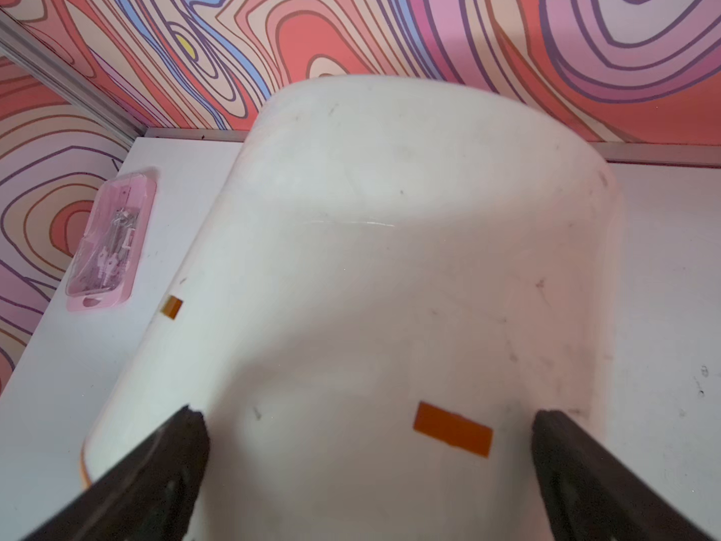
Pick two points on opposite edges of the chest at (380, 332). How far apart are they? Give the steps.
Actual size ~ 15.5 cm
Edges: (190, 248), (598, 428)
Size in the image = sqrt((598 - 190)**2 + (428 - 248)**2) = 446 px
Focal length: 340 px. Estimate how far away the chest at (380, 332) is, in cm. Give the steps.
Distance = focal length * actual size / size in the image = 340 * 15.5 / 446 = 11.8 cm
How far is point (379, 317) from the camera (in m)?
0.105
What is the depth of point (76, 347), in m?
0.475
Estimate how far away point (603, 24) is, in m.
0.280
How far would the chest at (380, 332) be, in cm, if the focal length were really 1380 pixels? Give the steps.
Distance = focal length * actual size / size in the image = 1380 * 15.5 / 446 = 48.0 cm
